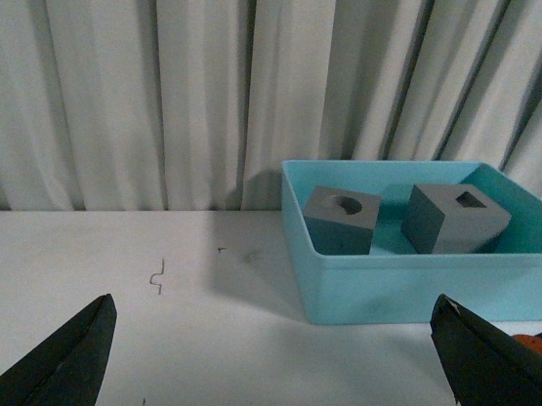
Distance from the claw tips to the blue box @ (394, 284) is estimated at 13.2 inches.
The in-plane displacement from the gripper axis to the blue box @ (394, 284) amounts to 6.2 inches to the right and 7.4 inches down.
